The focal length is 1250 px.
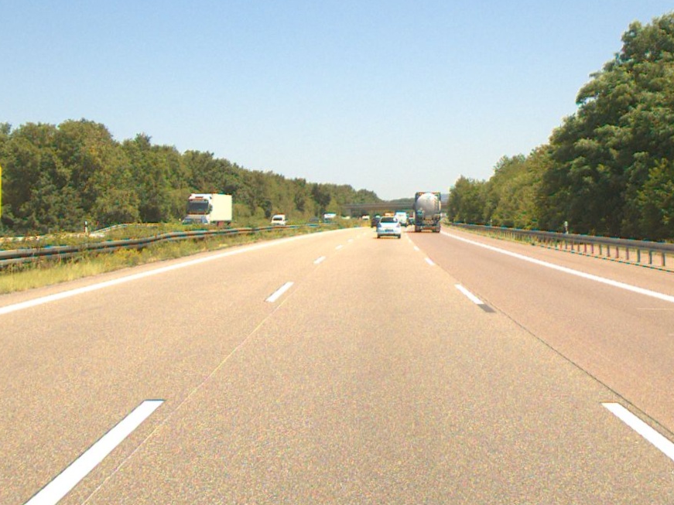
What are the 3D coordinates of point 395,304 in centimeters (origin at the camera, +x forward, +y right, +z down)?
(2198, 104, 87)

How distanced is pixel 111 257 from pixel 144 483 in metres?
29.2

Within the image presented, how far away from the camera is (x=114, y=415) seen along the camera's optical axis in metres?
9.66

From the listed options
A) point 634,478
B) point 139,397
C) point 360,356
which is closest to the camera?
point 634,478

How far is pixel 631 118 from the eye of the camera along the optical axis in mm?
76893

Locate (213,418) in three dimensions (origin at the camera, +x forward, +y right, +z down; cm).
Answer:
(956, -93, 120)

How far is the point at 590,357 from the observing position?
13892mm

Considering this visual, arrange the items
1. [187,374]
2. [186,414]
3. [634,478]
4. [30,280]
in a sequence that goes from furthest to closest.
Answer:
1. [30,280]
2. [187,374]
3. [186,414]
4. [634,478]

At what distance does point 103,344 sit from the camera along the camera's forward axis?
14.9m

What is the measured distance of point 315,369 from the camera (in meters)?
12.7

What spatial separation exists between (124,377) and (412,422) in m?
3.52

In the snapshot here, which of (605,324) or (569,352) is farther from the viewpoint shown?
(605,324)

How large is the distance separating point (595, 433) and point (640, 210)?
200 feet

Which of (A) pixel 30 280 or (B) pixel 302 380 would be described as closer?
(B) pixel 302 380

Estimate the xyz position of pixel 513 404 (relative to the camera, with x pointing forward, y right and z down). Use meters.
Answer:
(10.35, 1.46, 1.20)

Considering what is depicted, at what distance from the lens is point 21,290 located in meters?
25.3

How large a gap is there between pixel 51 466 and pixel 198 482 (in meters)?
1.06

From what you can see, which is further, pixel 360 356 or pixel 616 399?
pixel 360 356

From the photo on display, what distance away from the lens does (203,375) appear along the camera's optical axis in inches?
474

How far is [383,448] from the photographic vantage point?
329 inches

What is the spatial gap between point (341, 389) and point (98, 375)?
246 cm

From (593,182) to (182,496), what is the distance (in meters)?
73.3

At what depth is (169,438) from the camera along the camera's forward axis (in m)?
8.63
